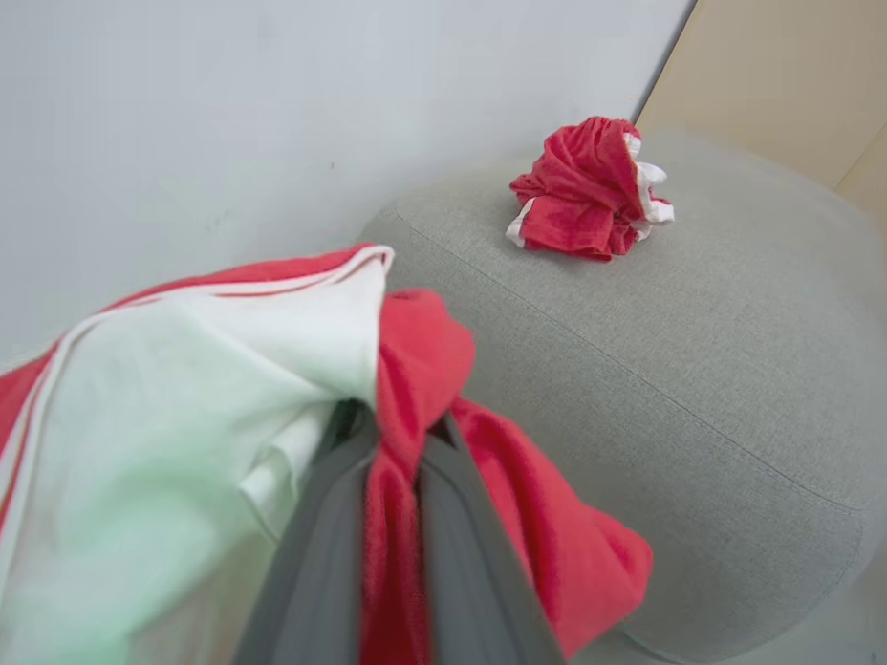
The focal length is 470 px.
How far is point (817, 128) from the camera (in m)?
1.201
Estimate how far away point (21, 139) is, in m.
0.428
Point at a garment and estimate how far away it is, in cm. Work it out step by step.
Location: (594, 209)
Edges: (545, 141), (618, 254)
Apparent span = √((618 − 545)² + (254 − 141)²) = 135 px
Physical span ≈ 13.3 cm
Distance = focal length × physical span ÷ apparent span = 470 × 13.3 ÷ 135 = 46.3 cm
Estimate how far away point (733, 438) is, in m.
0.356
